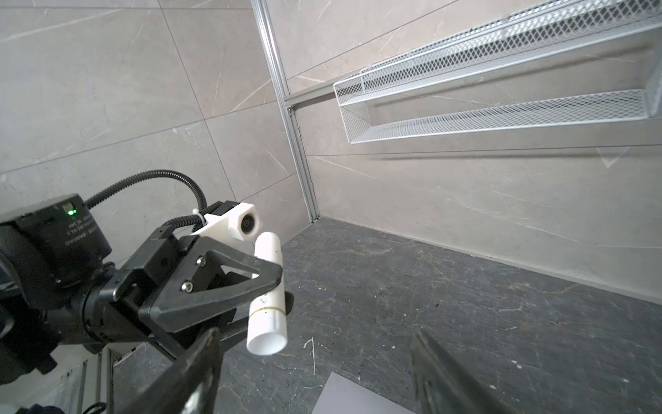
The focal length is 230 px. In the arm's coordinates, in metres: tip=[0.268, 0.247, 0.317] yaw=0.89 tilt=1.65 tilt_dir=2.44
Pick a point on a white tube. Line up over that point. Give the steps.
White tube: pixel (269, 297)
Where the gripper would land: below the image
Error right in the image ≈ -0.037 m
Error up in the image ≈ 0.058 m
Image right, in the arm's axes = (cos(yaw), sin(yaw)) = (cos(0.89), sin(0.89)) = (0.629, 0.777)
Image up, in the arm's axes = (-sin(yaw), cos(yaw)) = (-0.777, 0.629)
Move = error right * image right + error up * image up = -0.037 * (0.629, 0.777) + 0.058 * (-0.777, 0.629) = (-0.068, 0.008) m
New position = tip + move = (0.268, 0.247) + (-0.068, 0.008) = (0.200, 0.255) m
Distance to move = sqrt((-0.068)^2 + 0.008^2) = 0.068 m
Lined up to begin with (within 0.02 m)? 0.068 >= 0.02, so no
